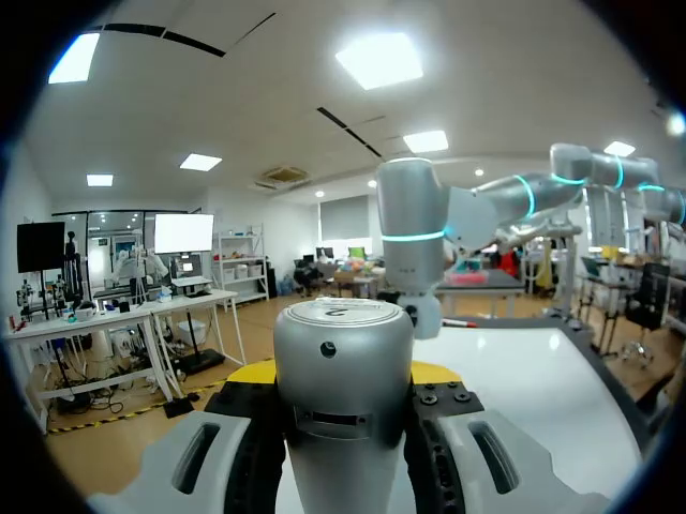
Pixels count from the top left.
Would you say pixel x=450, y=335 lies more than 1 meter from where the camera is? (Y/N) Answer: N.
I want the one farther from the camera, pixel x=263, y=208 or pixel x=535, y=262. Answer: Pixel x=263, y=208.
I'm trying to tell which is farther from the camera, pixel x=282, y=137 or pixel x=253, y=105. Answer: Pixel x=282, y=137.
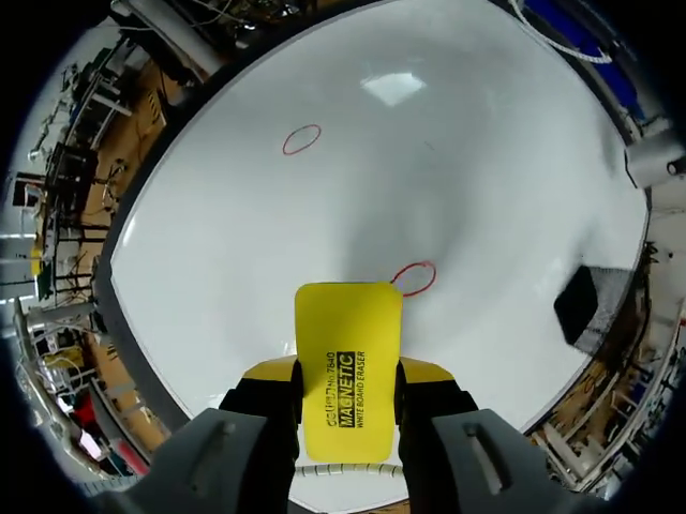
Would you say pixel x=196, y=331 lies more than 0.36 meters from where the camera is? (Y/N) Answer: N.
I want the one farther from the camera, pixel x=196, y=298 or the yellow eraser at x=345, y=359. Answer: Pixel x=196, y=298.
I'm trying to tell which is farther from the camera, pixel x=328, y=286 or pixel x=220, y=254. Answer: Pixel x=220, y=254.
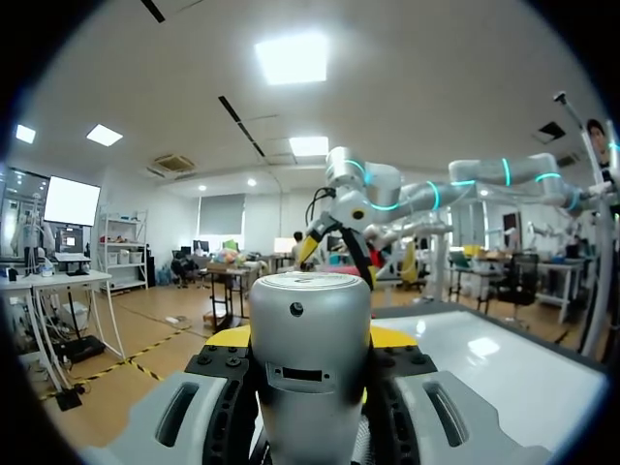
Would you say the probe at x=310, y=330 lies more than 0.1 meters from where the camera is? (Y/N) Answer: N.
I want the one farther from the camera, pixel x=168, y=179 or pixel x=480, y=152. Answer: Pixel x=168, y=179.
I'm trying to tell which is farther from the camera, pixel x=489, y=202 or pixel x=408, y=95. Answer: Pixel x=489, y=202.
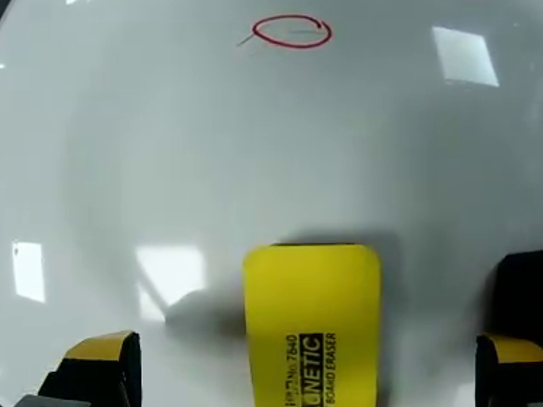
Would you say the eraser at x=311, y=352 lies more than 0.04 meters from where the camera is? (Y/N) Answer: Y.
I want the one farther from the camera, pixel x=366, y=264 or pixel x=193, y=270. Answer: Pixel x=193, y=270.
